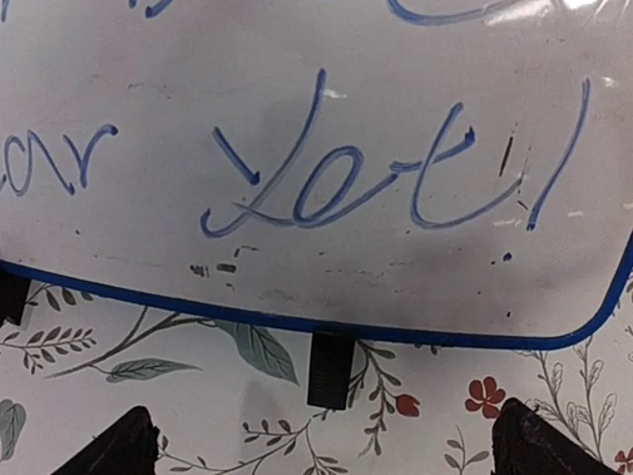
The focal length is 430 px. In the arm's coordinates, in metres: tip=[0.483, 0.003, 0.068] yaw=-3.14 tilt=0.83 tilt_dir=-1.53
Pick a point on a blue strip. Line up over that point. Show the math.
Blue strip: pixel (387, 334)
Where the gripper would land: (330, 412)
Offset right in the picture ~ 0.020 m
Offset up in the picture ~ 0.027 m
Picture right, in the arm's axes = (cos(yaw), sin(yaw)) = (cos(-3.14), sin(-3.14)) = (-1.000, -0.002)
Picture up, in the arm's axes = (-sin(yaw), cos(yaw)) = (0.002, -1.000)
Move = offset right * picture right + offset up * picture up = 0.020 * (-1.000, -0.002) + 0.027 * (0.002, -1.000) = (-0.020, -0.027) m
New position = tip + move = (0.483, 0.003) + (-0.020, -0.027) = (0.463, -0.024) m
Length of the move = sqrt((-0.020)**2 + (-0.027)**2) = 0.034 m
Lined up to begin with (within 0.02 m)? 0.034 >= 0.02, so no
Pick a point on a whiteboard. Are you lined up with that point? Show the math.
Whiteboard: pixel (396, 127)
Where the gripper would land: (330, 412)
Offset right in the picture ~ 0.020 m
Offset up in the picture ~ 0.072 m
Picture right, in the arm's axes = (cos(yaw), sin(yaw)) = (cos(-3.14), sin(-3.14)) = (-1.000, -0.002)
Picture up, in the arm's axes = (-sin(yaw), cos(yaw)) = (0.002, -1.000)
Move = offset right * picture right + offset up * picture up = 0.020 * (-1.000, -0.002) + 0.072 * (0.002, -1.000) = (-0.020, -0.072) m
New position = tip + move = (0.483, 0.003) + (-0.020, -0.072) = (0.463, -0.069) m
Length of the move = sqrt((-0.020)**2 + (-0.072)**2) = 0.075 m
Lined up (within 0.02 m)? 0.075 >= 0.02, so no
